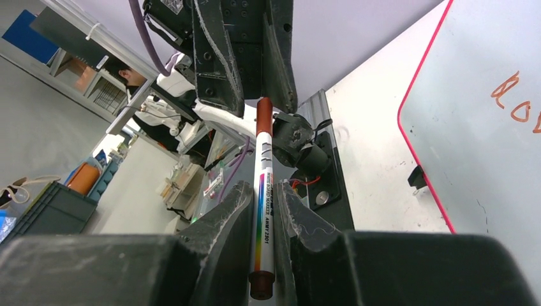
depth to the marker at (262, 191) (millimetres) ... 137
point (278, 168) vs point (358, 197) nearer camera ... point (358, 197)
